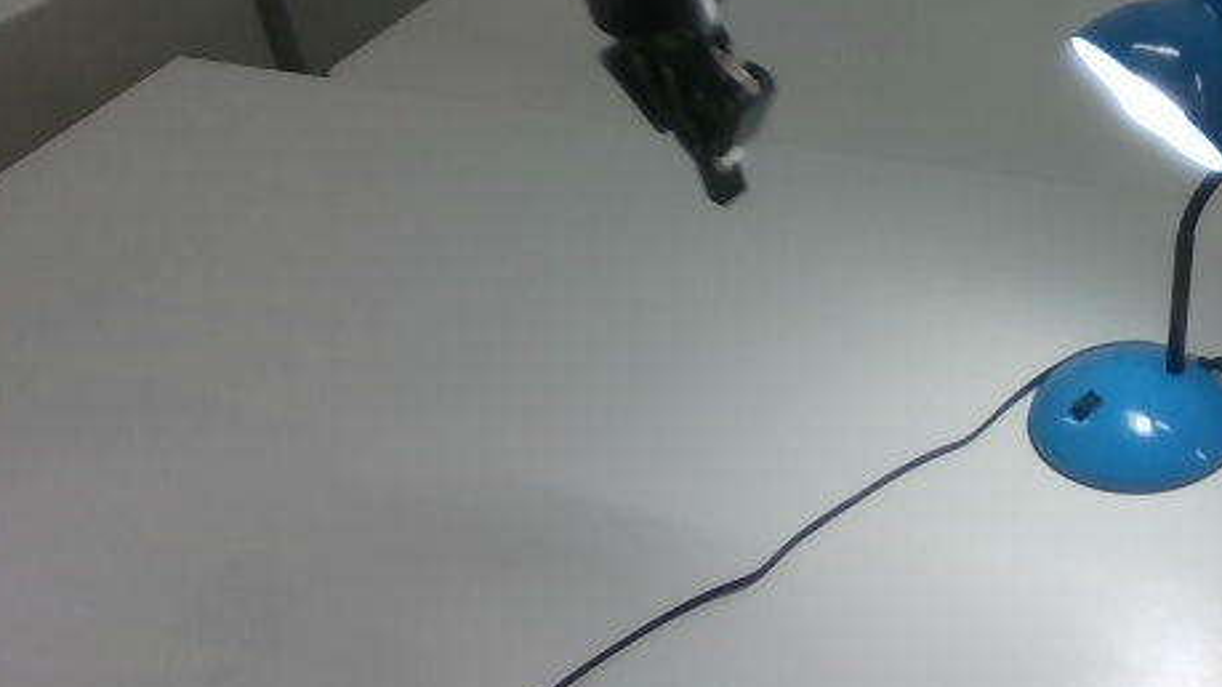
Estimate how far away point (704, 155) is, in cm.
91.0
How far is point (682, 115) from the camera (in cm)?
88.5
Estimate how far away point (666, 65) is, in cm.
85.9
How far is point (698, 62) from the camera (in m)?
0.85
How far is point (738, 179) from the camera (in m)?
0.93
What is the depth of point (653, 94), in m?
0.90
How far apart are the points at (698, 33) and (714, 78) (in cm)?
3.4
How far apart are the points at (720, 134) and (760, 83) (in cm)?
4.3
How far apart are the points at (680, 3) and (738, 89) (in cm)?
5.3
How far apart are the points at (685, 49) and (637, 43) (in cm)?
4.5
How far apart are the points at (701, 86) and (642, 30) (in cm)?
5.0
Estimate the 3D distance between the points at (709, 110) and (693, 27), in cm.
6.4
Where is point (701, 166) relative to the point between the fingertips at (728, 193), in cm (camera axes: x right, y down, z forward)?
-1.4, -1.5, -2.0
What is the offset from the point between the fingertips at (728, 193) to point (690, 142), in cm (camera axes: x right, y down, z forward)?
-2.0, -2.8, -2.7
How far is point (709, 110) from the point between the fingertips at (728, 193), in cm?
6.6
